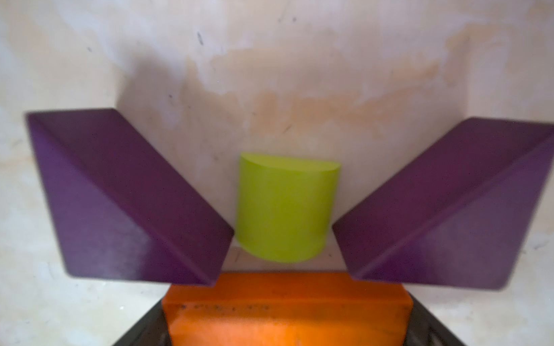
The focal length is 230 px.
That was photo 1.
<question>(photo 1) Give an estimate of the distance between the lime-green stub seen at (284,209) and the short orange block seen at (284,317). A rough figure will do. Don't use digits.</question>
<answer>Four centimetres</answer>
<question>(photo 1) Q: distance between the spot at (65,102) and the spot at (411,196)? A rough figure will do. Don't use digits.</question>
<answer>Twelve centimetres</answer>
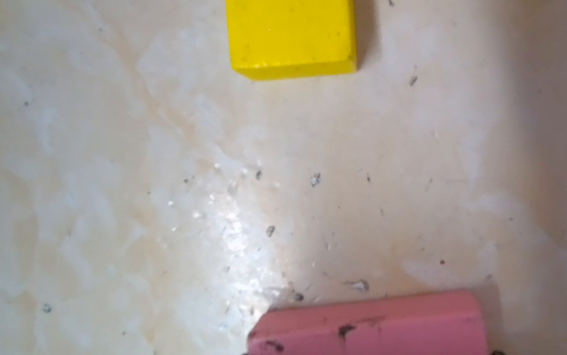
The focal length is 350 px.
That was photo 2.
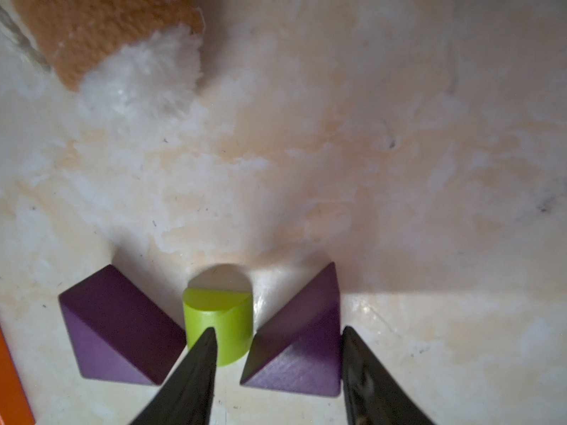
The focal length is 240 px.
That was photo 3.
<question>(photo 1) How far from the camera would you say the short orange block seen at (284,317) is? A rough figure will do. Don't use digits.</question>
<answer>Eight centimetres</answer>
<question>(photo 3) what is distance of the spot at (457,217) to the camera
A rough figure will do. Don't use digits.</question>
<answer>Eleven centimetres</answer>
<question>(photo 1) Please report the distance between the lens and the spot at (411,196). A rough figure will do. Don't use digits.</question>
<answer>Seven centimetres</answer>
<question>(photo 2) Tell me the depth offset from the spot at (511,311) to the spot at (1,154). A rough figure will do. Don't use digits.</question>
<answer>Four centimetres</answer>
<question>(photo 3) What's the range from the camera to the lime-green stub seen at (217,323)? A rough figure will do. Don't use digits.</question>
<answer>Eleven centimetres</answer>
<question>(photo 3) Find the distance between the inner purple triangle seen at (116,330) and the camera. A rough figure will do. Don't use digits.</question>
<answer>Eleven centimetres</answer>
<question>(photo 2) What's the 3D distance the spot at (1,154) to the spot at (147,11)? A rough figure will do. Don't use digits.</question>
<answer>Six centimetres</answer>
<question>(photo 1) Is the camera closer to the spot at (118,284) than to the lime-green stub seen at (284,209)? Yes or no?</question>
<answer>No</answer>
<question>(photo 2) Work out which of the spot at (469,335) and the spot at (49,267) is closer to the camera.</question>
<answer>The spot at (469,335)</answer>
